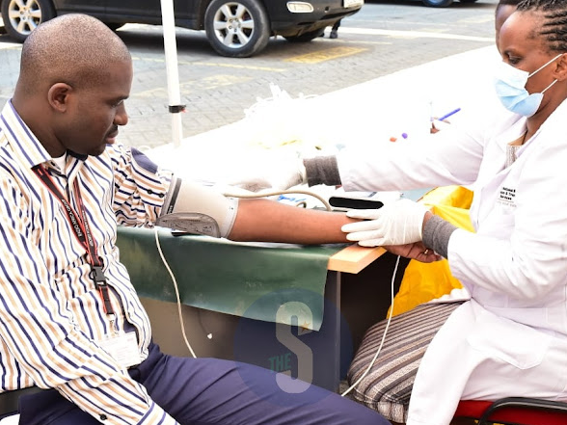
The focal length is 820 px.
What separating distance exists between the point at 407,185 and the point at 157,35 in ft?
28.4

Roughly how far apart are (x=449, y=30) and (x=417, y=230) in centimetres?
991

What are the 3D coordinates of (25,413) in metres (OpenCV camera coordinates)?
(-0.55, 0.43, 1.76)

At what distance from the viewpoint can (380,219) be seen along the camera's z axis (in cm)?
219

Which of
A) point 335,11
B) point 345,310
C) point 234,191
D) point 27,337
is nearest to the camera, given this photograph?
point 27,337

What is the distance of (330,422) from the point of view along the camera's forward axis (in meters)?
1.97

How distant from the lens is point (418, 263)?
2843mm

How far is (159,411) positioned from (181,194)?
2.21ft

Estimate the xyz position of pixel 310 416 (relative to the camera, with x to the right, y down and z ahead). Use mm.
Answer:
(66, 493, 1970)

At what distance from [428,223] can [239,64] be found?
22.4ft

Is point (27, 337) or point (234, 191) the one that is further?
point (234, 191)

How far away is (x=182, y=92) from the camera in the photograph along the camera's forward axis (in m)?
7.52

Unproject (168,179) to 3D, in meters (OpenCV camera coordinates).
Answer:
(-0.31, -0.09, 2.23)

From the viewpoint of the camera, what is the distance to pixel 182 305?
2.45m

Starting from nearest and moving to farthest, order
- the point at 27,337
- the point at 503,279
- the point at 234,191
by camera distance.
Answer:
1. the point at 27,337
2. the point at 503,279
3. the point at 234,191

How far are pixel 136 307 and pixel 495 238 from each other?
915 mm

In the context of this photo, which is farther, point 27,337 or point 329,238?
point 329,238

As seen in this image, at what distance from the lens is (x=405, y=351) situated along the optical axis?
2.25m

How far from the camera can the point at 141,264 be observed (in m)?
2.44

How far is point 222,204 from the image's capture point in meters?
2.25

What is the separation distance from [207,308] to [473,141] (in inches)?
38.1

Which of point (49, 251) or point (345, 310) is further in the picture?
point (345, 310)

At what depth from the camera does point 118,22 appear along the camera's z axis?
9589mm
